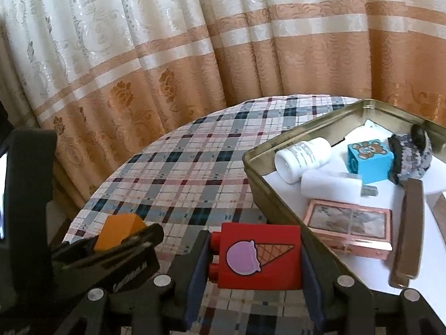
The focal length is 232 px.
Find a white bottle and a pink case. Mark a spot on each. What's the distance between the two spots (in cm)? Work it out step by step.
White bottle: pixel (304, 158), depth ≈ 22.0 cm
Pink case: pixel (349, 228), depth ≈ 15.8 cm
Difference in the image plane ≈ 6.0 cm
Depth difference = 22.0 − 15.8 = 6.2 cm
Distance = √(difference in the image plane² + depth difference²) = √(6.0² + 6.2²) = 8.6 cm
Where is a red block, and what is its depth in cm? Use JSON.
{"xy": [261, 256], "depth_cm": 9.8}
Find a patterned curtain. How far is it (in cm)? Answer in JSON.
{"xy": [249, 30], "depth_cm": 39.8}
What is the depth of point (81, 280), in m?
0.083
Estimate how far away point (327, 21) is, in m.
0.344
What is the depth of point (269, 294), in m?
0.162
